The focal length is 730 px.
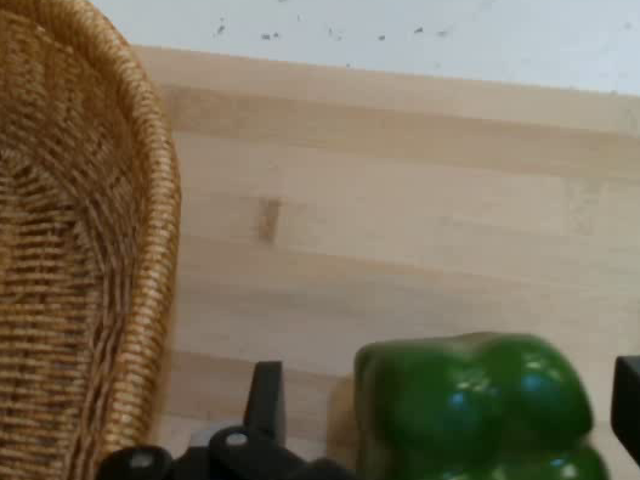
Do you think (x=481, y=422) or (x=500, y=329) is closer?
(x=481, y=422)

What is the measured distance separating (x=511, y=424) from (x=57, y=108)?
0.716ft

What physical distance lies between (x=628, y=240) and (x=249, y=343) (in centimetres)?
14.7

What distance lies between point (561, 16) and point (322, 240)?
0.497 ft

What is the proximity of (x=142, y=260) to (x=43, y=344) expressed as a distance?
0.289 feet

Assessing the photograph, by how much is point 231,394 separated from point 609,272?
0.476 feet

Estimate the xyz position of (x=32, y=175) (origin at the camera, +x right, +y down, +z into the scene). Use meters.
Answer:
(-0.118, -0.026, 0.302)

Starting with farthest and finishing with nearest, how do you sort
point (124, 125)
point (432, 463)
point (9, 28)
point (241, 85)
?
point (241, 85)
point (9, 28)
point (124, 125)
point (432, 463)

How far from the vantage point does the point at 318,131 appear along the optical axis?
31.3cm

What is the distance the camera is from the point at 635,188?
0.288 metres

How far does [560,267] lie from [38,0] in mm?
213

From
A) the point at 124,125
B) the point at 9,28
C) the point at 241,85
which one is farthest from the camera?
the point at 241,85

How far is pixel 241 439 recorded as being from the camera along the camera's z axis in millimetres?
127

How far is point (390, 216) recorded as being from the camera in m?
0.291

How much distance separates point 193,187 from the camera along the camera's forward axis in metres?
0.305

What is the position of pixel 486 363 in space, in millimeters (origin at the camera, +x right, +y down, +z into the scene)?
(42, 32, 188)

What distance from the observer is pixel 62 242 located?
0.946 ft

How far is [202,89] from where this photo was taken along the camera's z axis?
32.8 cm

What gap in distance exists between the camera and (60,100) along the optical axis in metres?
0.298

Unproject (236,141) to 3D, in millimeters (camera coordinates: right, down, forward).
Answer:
(-36, -42, 314)

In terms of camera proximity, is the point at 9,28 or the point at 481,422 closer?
the point at 481,422

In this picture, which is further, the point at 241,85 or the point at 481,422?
the point at 241,85

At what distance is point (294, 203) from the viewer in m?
0.298
